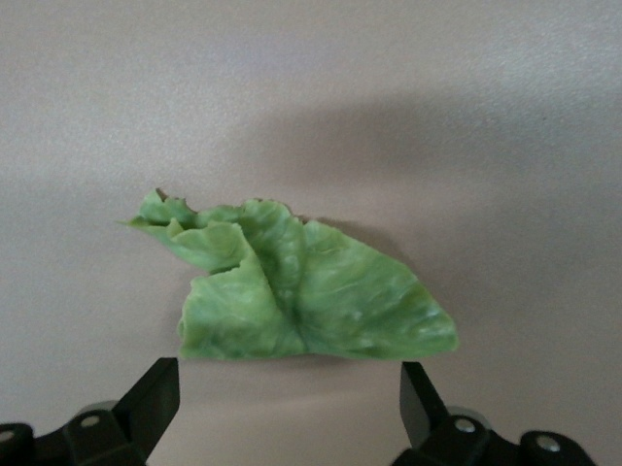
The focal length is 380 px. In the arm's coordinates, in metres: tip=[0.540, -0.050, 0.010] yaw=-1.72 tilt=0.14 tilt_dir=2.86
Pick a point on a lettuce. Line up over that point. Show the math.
Lettuce: pixel (291, 300)
Going straight down, the gripper lands at: (293, 357)
Gap right in the image ≈ 0.001 m
Gap up in the image ≈ 0.036 m
Image right, in the arm's axes = (cos(yaw), sin(yaw)) = (cos(-1.72), sin(-1.72)) = (-0.149, -0.989)
Image up, in the arm's axes = (-sin(yaw), cos(yaw)) = (0.989, -0.149)
Move = gap right × image right + gap up × image up = 0.001 × (-0.149, -0.989) + 0.036 × (0.989, -0.149) = (0.035, -0.006) m
Target = tip + move = (0.540, -0.050) + (0.035, -0.006) = (0.575, -0.056) m
Distance to move = √(0.035² + (-0.006)²) = 0.036 m
Lined up before moving (within 0.02 m)? 0.036 ≥ 0.02, so no
